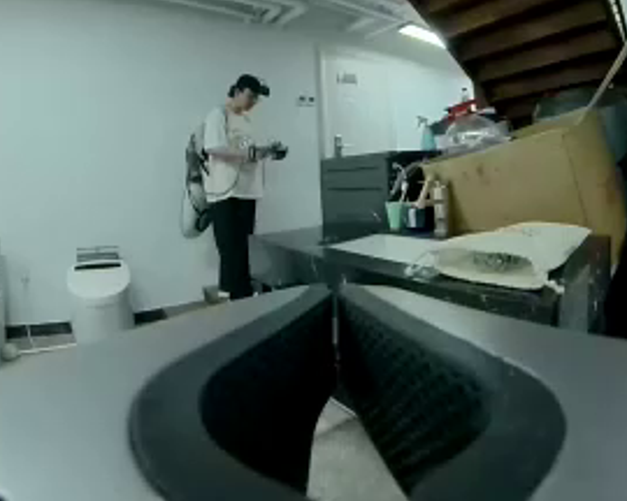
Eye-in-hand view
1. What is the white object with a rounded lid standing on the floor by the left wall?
A toilet
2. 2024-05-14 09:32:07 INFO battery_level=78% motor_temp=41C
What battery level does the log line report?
The log line reports a battery level of 78%.
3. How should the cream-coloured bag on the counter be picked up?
Grip a loose fold of the fabric gently and lift slowly, in case there is something inside.
4. Does the camera see the dark table at (384, 272) from a shorter distance than the spot at pixel (519, 47)?
yes
5. What's the camera depth reading for the spot at pixel (498, 96)? (in metres) Digits only.
2.68
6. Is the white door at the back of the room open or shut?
Shut
7. Checking: how far is the dark table at (384, 272) from the spot at pixel (38, 135)? (in metres) Digits only.
2.48
